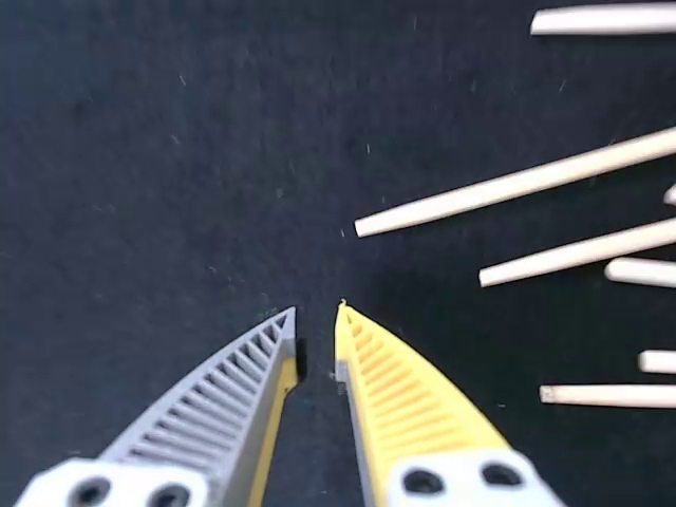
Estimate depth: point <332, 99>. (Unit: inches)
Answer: I'd say 5.9 inches.
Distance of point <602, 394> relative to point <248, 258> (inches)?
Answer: Straight line: 4.3 inches.
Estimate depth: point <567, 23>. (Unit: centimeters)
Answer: Roughly 13.8 centimeters from the viewpoint.
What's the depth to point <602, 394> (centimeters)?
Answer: Its depth is about 13.1 centimeters.
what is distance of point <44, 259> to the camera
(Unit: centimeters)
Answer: Somewhere near 16.8 centimeters.
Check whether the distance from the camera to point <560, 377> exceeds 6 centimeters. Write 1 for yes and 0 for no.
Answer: 1
